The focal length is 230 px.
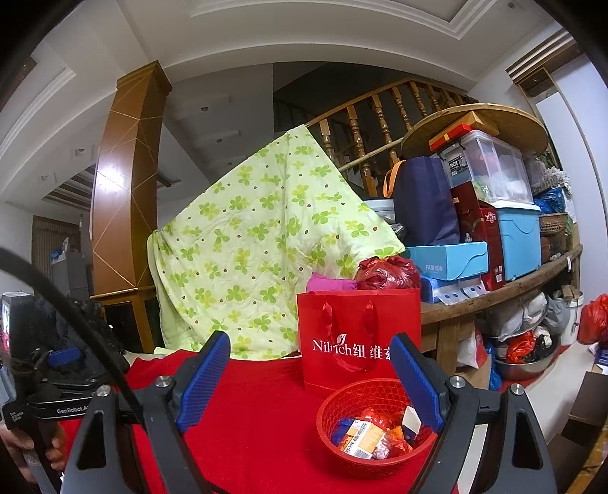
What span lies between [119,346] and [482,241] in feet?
5.876

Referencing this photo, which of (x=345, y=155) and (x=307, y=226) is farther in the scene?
(x=345, y=155)

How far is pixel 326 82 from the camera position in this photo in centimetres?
318.0

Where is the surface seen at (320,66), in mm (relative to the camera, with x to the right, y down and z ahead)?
(214, -3276, 2751)

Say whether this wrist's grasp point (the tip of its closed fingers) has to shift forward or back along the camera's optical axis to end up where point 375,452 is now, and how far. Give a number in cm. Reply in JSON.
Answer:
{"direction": "forward", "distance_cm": 18.7}

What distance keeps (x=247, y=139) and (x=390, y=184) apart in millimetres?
3466

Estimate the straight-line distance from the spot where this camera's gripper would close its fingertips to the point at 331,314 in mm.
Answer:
505

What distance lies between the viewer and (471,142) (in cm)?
73.9

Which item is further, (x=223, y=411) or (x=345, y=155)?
(x=345, y=155)

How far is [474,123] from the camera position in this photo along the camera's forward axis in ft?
2.220

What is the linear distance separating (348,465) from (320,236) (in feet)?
2.928

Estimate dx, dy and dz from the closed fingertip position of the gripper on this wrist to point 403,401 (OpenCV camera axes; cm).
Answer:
(22.4, 27.7, 32.2)

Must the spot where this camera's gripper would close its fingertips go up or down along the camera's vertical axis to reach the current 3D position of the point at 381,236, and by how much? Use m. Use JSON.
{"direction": "up", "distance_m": 0.161}

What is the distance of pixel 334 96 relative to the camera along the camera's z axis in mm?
3554

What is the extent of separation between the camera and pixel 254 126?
3.106 metres

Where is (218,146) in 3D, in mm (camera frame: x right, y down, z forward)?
(-1516, -2057, 3392)

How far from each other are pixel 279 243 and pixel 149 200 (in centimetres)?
104.0

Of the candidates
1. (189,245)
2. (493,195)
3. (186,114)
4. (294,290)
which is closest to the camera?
(493,195)

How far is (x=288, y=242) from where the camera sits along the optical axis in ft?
3.948

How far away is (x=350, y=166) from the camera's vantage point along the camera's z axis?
1.533 m

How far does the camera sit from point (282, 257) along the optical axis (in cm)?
138.6

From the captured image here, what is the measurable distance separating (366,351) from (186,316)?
41.27 inches

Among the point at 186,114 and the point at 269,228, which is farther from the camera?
the point at 186,114

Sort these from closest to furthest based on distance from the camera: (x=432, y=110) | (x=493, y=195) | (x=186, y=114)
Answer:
(x=493, y=195) < (x=432, y=110) < (x=186, y=114)

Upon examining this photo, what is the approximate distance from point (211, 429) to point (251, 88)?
3.238 meters

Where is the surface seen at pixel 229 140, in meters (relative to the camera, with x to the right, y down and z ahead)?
(-1.290, -2.111, 3.299)

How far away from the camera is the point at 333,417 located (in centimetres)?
43.2
